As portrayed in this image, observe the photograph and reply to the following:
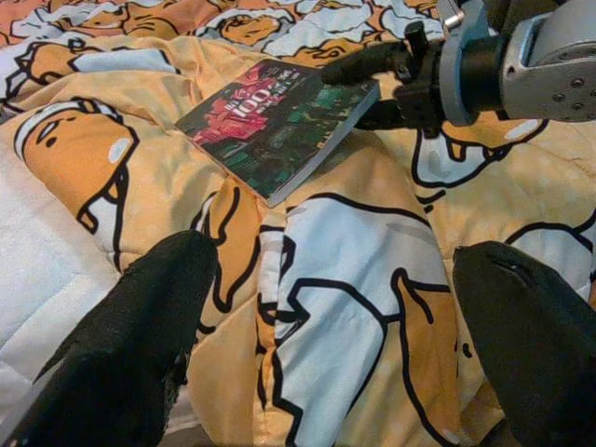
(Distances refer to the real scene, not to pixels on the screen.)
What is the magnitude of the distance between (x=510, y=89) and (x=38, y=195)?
422mm

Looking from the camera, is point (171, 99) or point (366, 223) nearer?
point (366, 223)

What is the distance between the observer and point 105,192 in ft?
1.032

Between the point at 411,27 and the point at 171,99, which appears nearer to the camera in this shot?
the point at 411,27

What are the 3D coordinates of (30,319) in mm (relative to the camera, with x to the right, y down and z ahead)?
(-222, 79, 312)

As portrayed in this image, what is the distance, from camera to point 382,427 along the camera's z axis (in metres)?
0.273

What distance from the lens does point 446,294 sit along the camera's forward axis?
12.10 inches

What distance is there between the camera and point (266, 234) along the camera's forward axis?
11.02 inches

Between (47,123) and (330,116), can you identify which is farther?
(47,123)

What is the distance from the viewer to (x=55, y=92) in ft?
1.367

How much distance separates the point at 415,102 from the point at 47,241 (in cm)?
33.6

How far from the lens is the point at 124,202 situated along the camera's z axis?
12.13 inches

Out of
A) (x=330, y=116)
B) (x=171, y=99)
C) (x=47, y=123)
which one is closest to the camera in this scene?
(x=330, y=116)

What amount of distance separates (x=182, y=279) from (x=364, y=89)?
0.280 meters

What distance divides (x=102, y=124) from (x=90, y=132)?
0.018 meters

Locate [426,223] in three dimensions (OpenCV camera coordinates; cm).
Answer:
(10.8, -0.1, 32.0)

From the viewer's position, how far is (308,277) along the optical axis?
0.863 ft

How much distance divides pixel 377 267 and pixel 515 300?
0.694ft

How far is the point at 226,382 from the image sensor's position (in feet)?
0.897

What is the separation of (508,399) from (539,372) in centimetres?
1.1

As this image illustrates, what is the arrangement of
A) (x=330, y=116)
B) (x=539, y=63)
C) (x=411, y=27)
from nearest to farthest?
1. (x=539, y=63)
2. (x=411, y=27)
3. (x=330, y=116)

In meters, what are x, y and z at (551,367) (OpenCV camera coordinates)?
(0.043, 0.025, 0.065)

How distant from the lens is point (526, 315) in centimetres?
7.2
